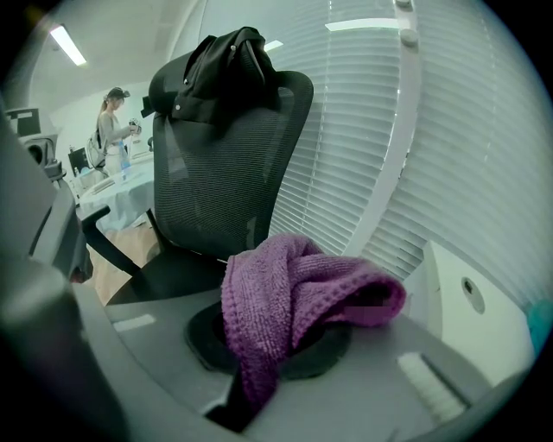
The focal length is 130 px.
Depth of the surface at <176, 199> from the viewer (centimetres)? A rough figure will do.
34 centimetres

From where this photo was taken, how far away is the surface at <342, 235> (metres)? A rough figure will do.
0.33 metres

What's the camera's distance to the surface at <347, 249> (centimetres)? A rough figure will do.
33 centimetres

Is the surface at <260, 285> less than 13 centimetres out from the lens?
yes

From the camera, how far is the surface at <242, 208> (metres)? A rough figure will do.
0.31 metres

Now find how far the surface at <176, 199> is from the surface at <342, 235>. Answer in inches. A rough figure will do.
19 inches

